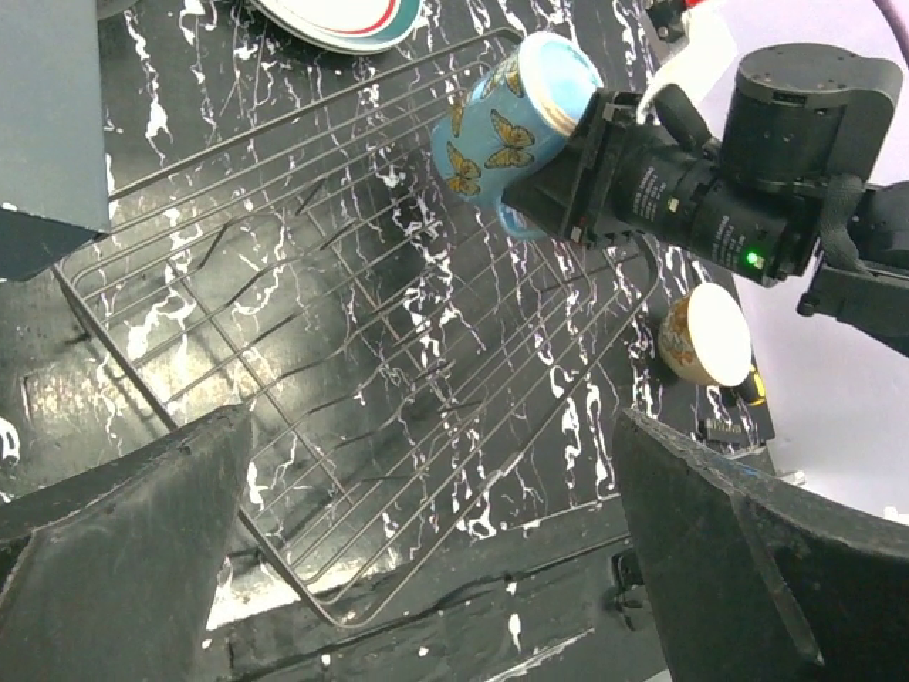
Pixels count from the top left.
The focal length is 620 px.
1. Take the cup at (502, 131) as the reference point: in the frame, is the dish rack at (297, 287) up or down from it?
down
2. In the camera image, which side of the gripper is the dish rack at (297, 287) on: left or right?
left
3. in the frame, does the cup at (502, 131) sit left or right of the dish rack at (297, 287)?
right
